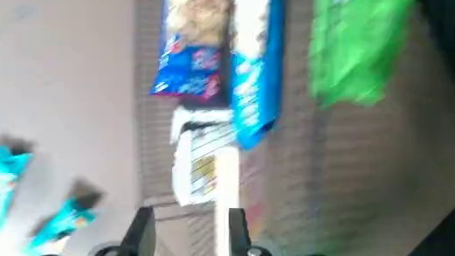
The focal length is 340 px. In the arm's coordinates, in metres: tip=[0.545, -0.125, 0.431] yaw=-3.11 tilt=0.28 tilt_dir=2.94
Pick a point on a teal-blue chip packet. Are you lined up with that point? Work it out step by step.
Teal-blue chip packet: pixel (2, 170)
Spot straight below the gripper: (137, 94)
Gap right in the image ≈ -0.202 m
Gap up in the image ≈ -0.097 m
Image right, in the arm's axes = (cos(yaw), sin(yaw)) = (cos(-3.11), sin(-3.11)) = (-1.000, -0.032)
Image up, in the arm's axes = (-sin(yaw), cos(yaw)) = (0.032, -1.000)
Move = gap right · image right + gap up · image up = -0.202 · (-1.000, -0.032) + (-0.097) · (0.032, -1.000) = (0.199, 0.103) m
New position = tip + move = (0.545, -0.125) + (0.199, 0.103) = (0.744, -0.022) m
Length of the move = √(0.199² + 0.103²) = 0.224 m
Lined up (within 0.02 m)? 0.224 ≥ 0.02, so no
